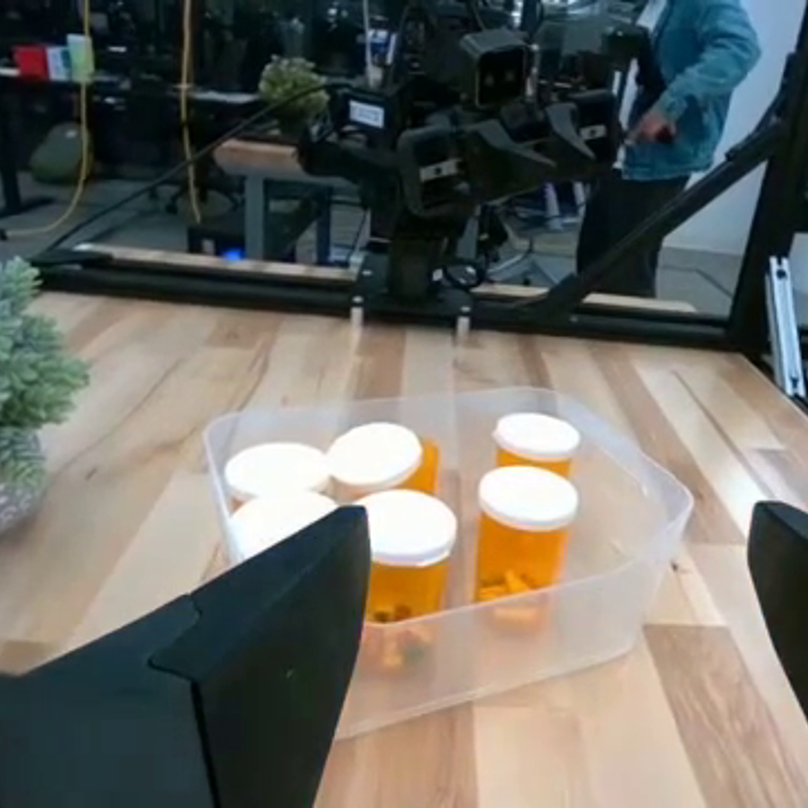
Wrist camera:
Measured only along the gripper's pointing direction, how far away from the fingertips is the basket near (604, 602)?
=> 18.0 centimetres ahead.
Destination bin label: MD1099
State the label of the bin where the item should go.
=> Bin MD1099
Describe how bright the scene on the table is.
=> The tabletop is brightly lit, with the white lids looking almost washed out.
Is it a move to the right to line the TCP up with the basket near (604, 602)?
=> Yes.
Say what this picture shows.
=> A clear plastic bin of orange pill bottles with white lids sits on a wooden table between dark gripper fingers, with robotic equipment and a person in the background.
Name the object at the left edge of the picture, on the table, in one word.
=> Plant
